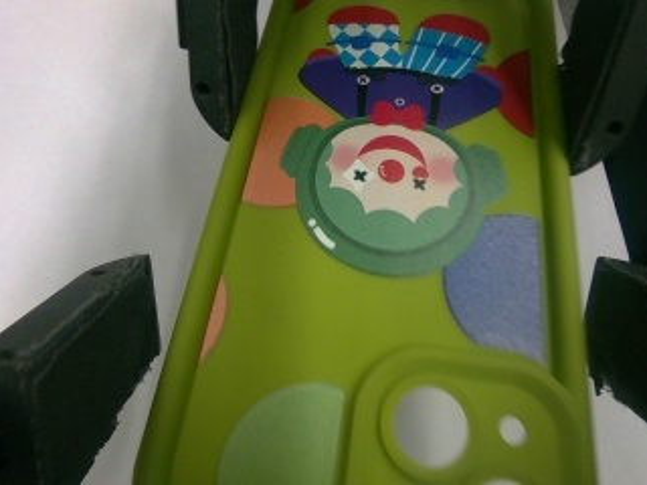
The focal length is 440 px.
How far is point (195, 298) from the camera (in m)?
0.09
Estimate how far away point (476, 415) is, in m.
0.08
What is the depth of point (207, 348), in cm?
8.3
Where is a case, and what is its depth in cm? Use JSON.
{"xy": [377, 304], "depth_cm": 8.5}
